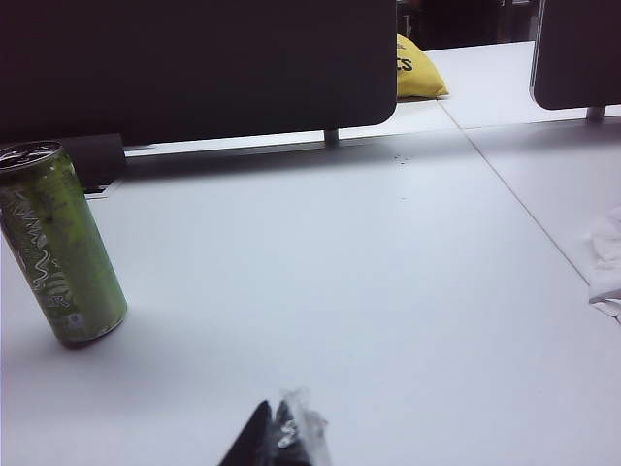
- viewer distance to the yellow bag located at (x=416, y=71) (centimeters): 87
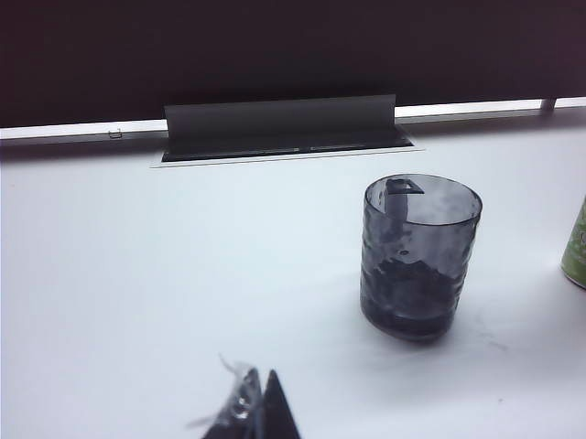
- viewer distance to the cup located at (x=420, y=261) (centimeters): 27
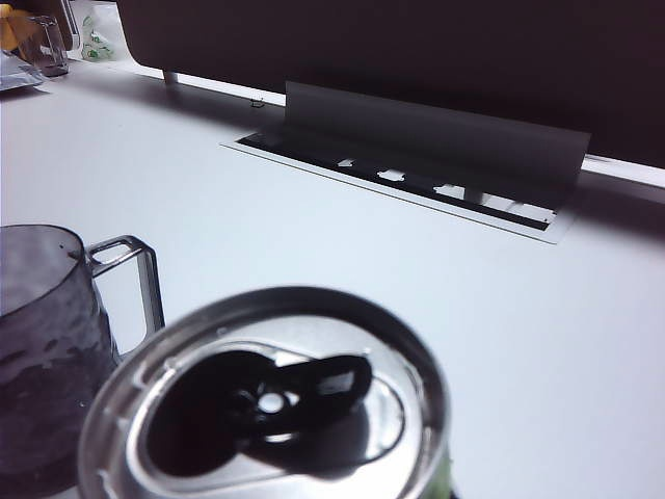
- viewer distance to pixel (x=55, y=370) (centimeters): 19
